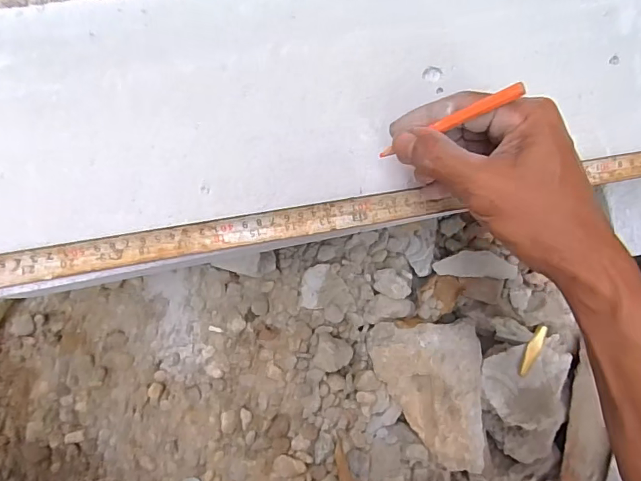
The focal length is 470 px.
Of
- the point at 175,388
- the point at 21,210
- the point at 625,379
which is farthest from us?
the point at 175,388

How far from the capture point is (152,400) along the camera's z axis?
486 millimetres

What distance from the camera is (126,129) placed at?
34.2 cm

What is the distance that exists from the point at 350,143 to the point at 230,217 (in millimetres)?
104

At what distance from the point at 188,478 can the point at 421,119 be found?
0.429 meters

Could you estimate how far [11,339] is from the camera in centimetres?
49.2

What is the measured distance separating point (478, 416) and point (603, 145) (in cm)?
29.0

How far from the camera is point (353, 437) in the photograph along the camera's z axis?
504 mm

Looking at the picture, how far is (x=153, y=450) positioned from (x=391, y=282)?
294 millimetres

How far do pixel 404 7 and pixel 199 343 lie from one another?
0.365 metres

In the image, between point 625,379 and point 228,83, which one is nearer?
point 625,379

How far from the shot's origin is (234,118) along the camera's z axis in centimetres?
34.6

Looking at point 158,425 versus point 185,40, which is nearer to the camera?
point 185,40

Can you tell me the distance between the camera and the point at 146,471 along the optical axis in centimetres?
49.5

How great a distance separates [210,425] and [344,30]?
1.301 feet

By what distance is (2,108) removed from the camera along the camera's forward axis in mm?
339

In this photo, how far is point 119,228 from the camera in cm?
33.8

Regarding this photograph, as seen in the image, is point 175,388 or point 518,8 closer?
point 518,8

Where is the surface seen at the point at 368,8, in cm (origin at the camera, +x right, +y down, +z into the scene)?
(3.8, -18.1, 35.8)

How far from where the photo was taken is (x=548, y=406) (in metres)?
0.466

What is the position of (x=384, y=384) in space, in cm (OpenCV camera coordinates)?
(7.0, 15.4, 50.0)

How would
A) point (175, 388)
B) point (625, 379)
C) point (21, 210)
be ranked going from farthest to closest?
point (175, 388), point (21, 210), point (625, 379)

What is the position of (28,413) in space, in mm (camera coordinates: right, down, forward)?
(-284, 170, 492)
